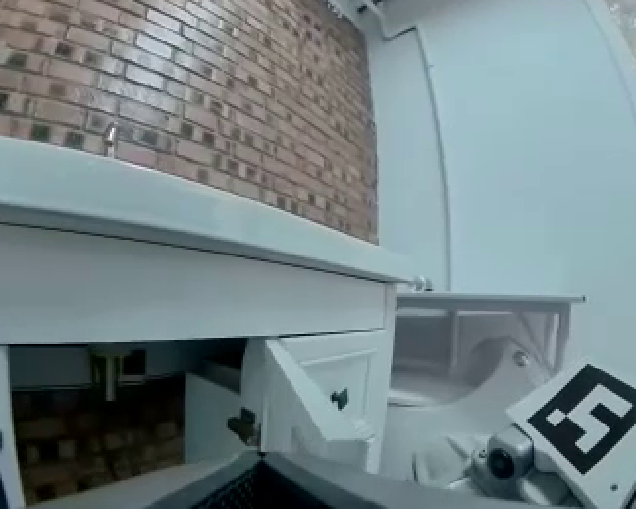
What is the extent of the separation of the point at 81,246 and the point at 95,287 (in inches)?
1.42

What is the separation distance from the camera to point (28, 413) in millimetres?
387

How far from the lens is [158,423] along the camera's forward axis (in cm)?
62.6

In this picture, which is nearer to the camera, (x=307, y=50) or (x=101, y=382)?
(x=101, y=382)

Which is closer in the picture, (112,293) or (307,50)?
(112,293)

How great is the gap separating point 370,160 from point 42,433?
72.37 inches

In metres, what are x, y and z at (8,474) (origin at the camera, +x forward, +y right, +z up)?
(0.111, -0.234, -0.162)

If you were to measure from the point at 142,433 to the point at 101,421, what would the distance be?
0.394 ft

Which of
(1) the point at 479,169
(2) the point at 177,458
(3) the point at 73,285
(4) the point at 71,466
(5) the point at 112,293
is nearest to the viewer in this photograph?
(3) the point at 73,285

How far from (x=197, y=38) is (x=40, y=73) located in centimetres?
52.9

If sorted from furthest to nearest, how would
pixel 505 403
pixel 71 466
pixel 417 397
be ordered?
pixel 417 397
pixel 505 403
pixel 71 466

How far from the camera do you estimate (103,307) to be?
202 millimetres

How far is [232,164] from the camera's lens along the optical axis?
0.93m

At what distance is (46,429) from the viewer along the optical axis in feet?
1.34

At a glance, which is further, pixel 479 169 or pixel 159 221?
pixel 479 169

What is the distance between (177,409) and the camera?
2.225 ft

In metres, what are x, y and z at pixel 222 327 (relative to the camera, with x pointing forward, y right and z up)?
(0.295, -0.100, -0.076)

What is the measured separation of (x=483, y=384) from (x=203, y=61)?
132.1cm

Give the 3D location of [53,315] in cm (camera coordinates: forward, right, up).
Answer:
(17.0, -20.2, -4.0)

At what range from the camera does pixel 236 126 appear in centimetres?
95.5

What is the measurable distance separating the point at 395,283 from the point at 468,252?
0.93 metres

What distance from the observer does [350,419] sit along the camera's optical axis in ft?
1.60

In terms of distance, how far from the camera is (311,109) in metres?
1.31
